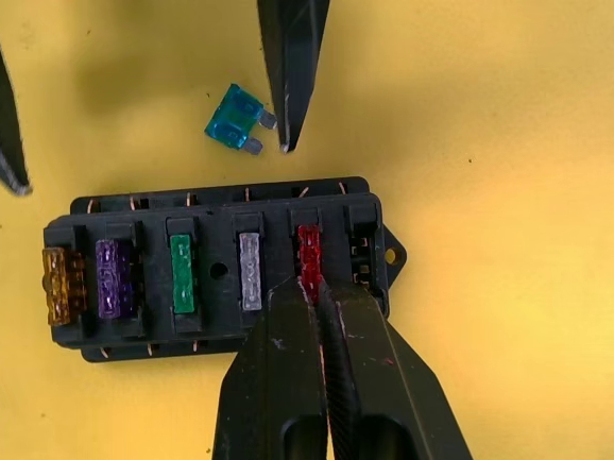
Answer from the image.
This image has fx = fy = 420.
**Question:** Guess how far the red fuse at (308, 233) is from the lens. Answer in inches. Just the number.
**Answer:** 4.4

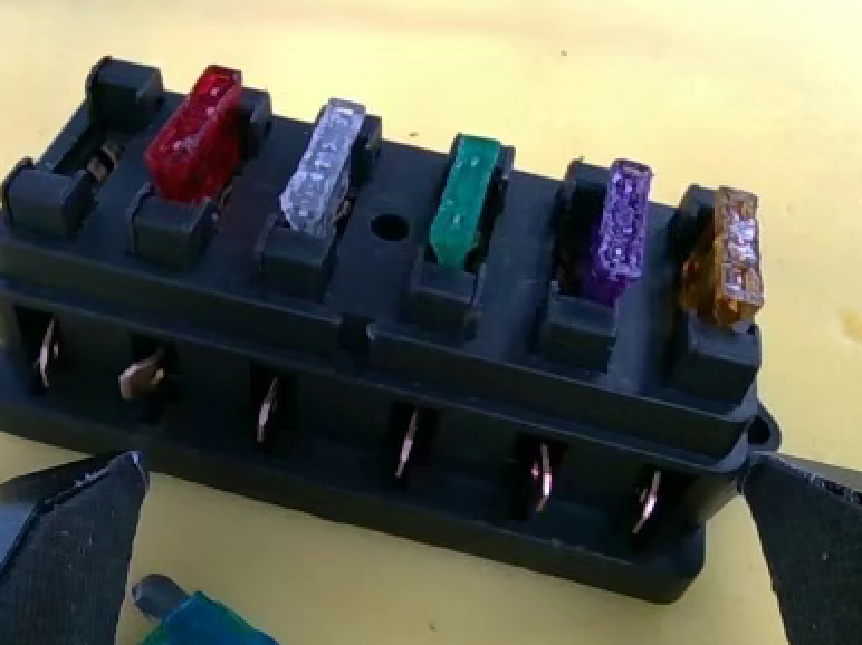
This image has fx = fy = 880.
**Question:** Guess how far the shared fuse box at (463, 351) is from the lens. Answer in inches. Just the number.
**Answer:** 4.0

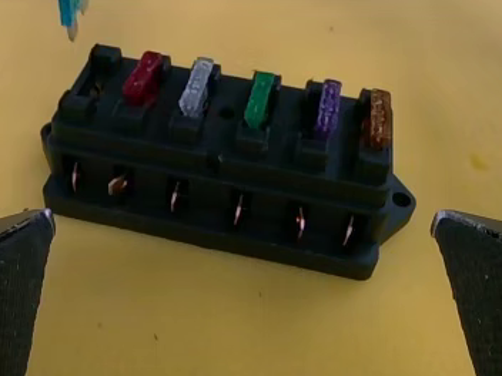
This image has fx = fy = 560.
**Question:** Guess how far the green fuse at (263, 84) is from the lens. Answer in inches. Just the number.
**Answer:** 6.0

